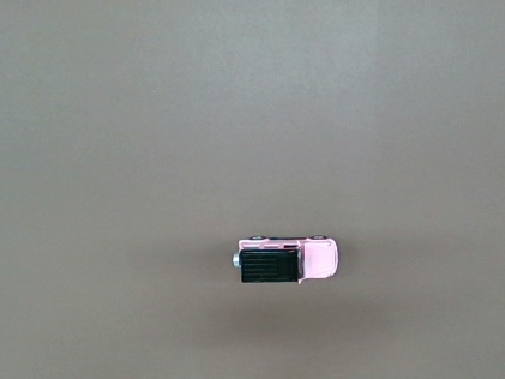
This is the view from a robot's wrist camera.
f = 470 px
the pink jeep toy width across ... 5.7cm.
